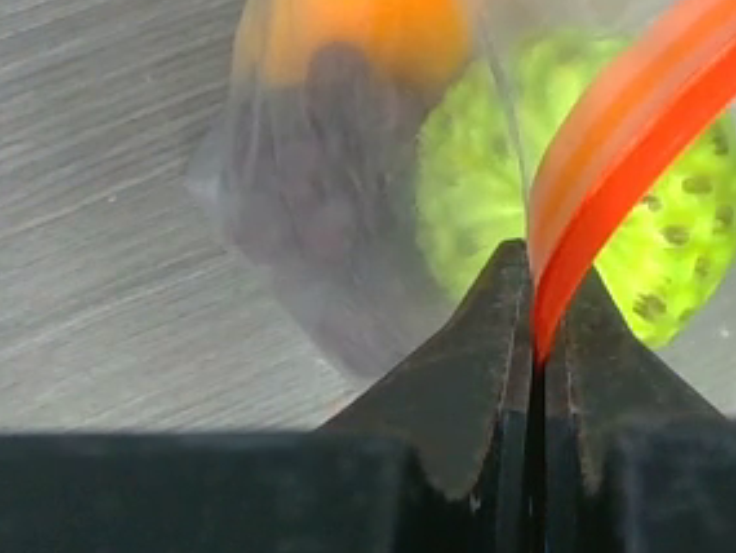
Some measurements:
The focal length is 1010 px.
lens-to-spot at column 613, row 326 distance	108 millimetres
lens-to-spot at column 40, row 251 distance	365 millimetres
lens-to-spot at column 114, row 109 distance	361 millimetres
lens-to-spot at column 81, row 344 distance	369 millimetres
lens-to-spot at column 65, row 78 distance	358 millimetres
